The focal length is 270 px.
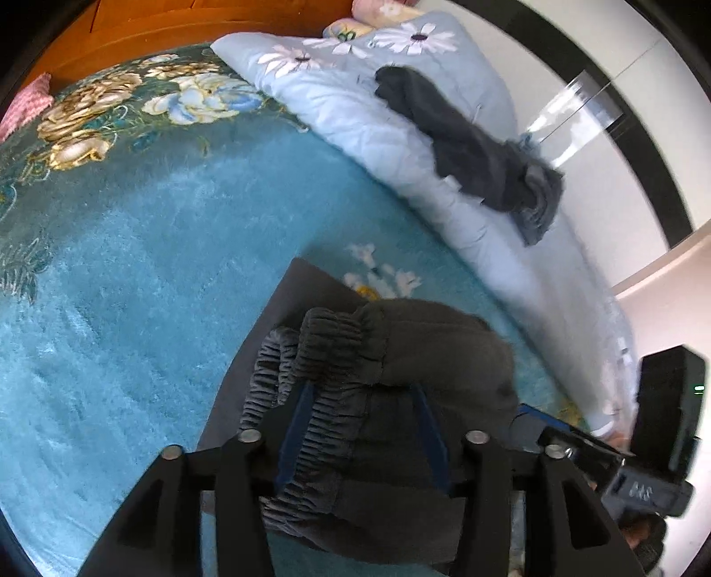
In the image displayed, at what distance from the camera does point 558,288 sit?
0.423 m

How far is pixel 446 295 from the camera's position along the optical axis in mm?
312

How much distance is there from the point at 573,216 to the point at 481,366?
5.640ft

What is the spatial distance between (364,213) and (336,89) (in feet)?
0.694

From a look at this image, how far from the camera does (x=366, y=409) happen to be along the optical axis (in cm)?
13.4

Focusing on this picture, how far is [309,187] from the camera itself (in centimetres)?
28.4

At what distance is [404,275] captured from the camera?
0.964 ft

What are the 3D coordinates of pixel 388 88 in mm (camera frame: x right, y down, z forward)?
(53, -401, 368)

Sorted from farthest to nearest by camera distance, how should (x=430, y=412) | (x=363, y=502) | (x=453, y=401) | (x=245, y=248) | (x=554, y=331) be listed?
1. (x=554, y=331)
2. (x=245, y=248)
3. (x=453, y=401)
4. (x=363, y=502)
5. (x=430, y=412)

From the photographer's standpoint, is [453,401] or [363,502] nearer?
[363,502]

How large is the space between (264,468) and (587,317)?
2.225 feet

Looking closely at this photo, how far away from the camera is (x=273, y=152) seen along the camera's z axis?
0.284m

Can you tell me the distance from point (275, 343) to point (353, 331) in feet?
0.171

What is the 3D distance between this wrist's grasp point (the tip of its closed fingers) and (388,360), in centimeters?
1.9

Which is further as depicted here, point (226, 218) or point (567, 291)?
point (567, 291)

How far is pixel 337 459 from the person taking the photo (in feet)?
0.404

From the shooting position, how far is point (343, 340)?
0.440ft

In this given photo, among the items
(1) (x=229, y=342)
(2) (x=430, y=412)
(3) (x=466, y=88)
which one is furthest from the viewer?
(3) (x=466, y=88)

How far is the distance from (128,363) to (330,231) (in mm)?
222

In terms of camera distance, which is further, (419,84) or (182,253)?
(419,84)

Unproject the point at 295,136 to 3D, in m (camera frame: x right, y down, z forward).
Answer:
(-0.089, -0.244, 0.316)

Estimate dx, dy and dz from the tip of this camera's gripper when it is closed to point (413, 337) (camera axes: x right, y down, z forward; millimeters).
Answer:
(29, -21, 13)

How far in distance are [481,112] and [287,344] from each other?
84.8cm

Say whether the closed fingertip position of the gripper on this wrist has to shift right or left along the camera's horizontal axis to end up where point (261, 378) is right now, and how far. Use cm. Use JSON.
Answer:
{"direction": "left", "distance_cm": 5.8}

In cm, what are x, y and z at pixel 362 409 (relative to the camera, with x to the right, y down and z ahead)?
(0.2, 4.9, 13.1)

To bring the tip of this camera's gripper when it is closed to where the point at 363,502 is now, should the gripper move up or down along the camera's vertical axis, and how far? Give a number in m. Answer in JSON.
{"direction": "down", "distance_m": 0.064}

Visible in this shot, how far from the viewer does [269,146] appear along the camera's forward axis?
28.5 centimetres
